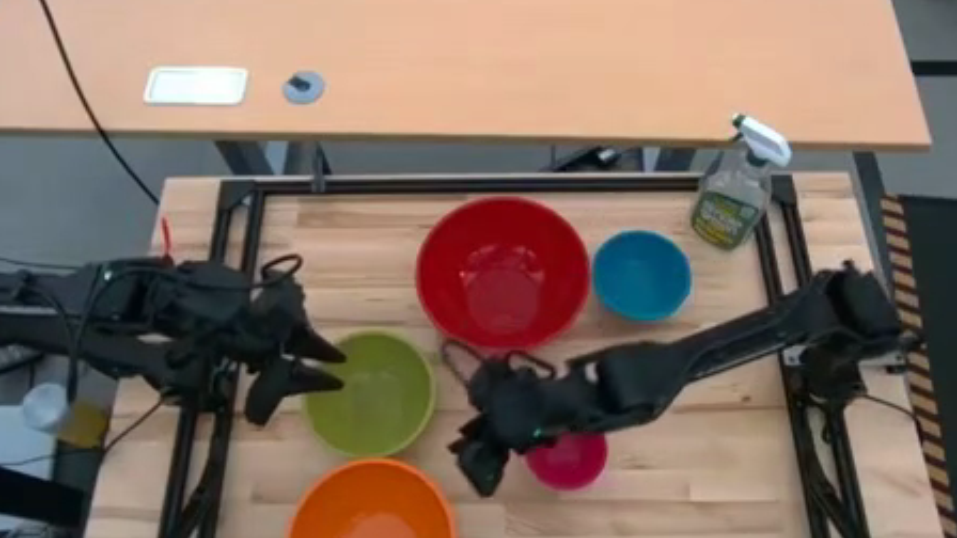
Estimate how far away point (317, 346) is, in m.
0.81
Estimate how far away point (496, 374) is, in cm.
75.7
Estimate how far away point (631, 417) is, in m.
0.67
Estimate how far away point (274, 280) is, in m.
0.75
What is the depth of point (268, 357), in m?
0.74
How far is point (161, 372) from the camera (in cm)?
89.3
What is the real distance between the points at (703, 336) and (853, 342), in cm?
14.1
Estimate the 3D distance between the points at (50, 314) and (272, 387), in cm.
25.4
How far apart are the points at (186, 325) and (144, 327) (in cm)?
3.9
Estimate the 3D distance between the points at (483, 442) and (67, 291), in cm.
45.4
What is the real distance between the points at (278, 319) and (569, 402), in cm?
31.6
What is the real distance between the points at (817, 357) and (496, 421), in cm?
45.2
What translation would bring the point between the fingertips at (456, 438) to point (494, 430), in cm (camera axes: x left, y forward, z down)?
-4.8, -7.2, -2.6
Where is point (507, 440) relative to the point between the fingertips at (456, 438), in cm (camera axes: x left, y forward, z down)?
-6.3, -7.8, -1.5
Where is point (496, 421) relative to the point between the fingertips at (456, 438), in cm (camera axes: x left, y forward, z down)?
-5.1, -8.7, -3.8
